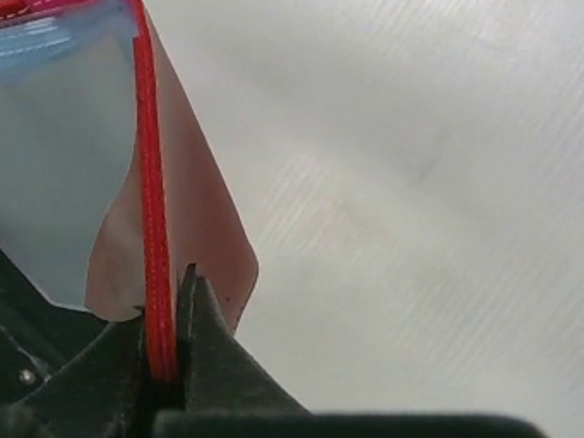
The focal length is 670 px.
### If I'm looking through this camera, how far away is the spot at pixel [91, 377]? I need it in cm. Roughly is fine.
I'd say 9 cm.

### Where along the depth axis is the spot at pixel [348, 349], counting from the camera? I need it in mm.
I'd estimate 374 mm.

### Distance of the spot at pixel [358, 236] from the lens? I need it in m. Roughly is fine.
It's roughly 0.36 m from the lens.

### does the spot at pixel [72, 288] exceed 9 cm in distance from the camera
Yep

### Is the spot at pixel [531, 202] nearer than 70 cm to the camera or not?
Yep

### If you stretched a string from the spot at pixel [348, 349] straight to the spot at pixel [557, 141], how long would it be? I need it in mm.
Roughly 149 mm in a straight line.

